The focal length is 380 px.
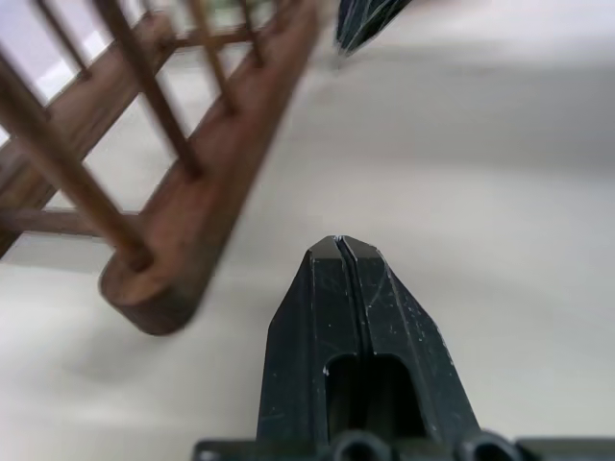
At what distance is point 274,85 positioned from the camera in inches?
6.86

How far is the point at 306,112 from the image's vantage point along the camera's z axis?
0.609 feet

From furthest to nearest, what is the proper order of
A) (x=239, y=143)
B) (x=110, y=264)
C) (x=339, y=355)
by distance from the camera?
(x=239, y=143) → (x=110, y=264) → (x=339, y=355)

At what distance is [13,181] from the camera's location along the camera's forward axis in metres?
0.161

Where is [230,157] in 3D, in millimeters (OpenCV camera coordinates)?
(-29, -28, 142)

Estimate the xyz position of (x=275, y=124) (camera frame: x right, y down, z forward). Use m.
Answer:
(-0.015, -0.050, 0.176)

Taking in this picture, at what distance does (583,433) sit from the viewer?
85 mm

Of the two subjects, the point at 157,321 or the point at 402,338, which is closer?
the point at 402,338

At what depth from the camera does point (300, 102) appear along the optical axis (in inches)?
7.58

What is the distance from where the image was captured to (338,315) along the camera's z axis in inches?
2.59

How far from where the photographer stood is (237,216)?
143mm

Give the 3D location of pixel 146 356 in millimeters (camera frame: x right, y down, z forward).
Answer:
(-48, 37, 111)

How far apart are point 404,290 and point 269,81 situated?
0.134 m

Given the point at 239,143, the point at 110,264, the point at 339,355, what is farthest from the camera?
the point at 239,143

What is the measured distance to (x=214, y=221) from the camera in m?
0.128

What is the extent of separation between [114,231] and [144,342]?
0.036m

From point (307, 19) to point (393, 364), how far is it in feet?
0.691

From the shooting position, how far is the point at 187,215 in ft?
0.401

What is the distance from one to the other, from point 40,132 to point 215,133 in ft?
0.231

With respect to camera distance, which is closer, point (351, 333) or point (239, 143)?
point (351, 333)

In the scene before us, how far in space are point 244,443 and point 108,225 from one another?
0.074 metres

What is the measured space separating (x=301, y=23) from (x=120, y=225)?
16.4 cm

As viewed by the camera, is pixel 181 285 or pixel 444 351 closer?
pixel 444 351
